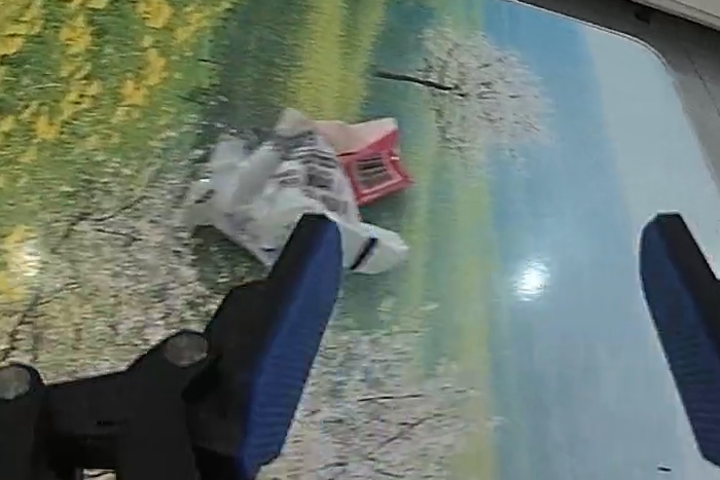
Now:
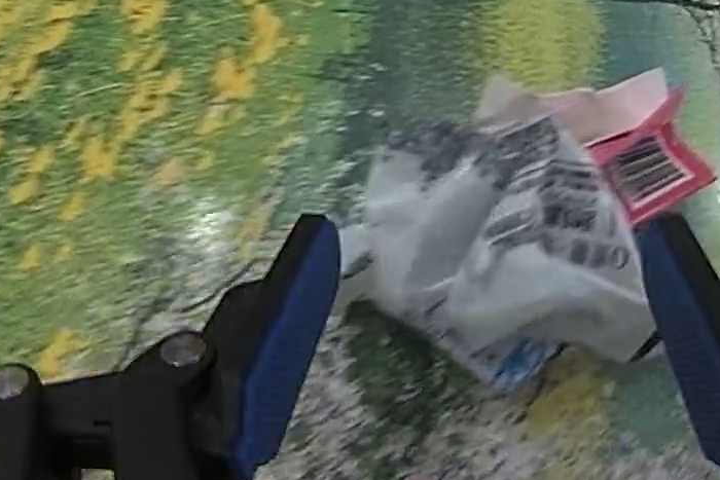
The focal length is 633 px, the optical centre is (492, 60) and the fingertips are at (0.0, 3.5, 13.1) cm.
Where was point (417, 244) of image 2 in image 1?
[236, 185]
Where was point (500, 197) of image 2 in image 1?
[282, 162]
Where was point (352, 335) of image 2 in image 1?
[196, 243]
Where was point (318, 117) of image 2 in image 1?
[184, 123]
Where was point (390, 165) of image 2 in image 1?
[227, 144]
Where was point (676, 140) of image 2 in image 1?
[394, 159]
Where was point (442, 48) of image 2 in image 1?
[262, 92]
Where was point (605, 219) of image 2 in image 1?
[337, 185]
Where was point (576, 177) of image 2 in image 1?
[322, 159]
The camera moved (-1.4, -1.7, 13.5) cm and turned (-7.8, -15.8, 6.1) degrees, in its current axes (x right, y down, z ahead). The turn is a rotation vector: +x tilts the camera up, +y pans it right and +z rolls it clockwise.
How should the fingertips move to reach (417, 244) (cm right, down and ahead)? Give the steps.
Same point in image 1: (236, 185)
Lens distortion: too large to triangulate
Estimated depth: about 12.7 cm
Right of the camera = (x - centre x) * depth / focal length = (417 - 492) * 12.7 / 633 = -1.5 cm
Down from the camera = (y - centre y) * depth / focal length = (244 - 60) * 12.7 / 633 = 3.7 cm
Offset = (right, down, depth) - fingertips = (-1.5, 3.7, 12.7) - (0.0, 3.5, 13.1) = (-1.5, 0.2, -0.4) cm
Between the fingers? yes
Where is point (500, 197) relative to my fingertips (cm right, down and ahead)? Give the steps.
Same point in image 1: (282, 162)
Lens distortion: small
With the camera's turn undone = (282, 162) rotated by (7.8, 15.8, -6.1) degrees = (472, 83)
Disparity in y = 83 - 197 = -114 px
Pixels from centre = 83 - 60 = 23 px
Depth = (focal length * move down - pixels from centre * move ahead) / disparity = (633 * (-1.7) - 23 * 13.5) / (-114) = (-1076.1 - 310.5) / (-114) = -1386.6 / (-114) = 12.2 cm
Right of the camera = (x - centre x) * depth / focal length = (500 - 492) * 12.2 / 633 = 0.2 cm
Down from the camera = (y - centre y) * depth / focal length = (197 - 60) * 12.2 / 633 = 2.6 cm
Offset = (right, down, depth) - fingertips = (0.2, 2.6, 12.2) - (0.0, 3.5, 13.1) = (0.2, -0.9, -0.9) cm
Between the fingers? yes
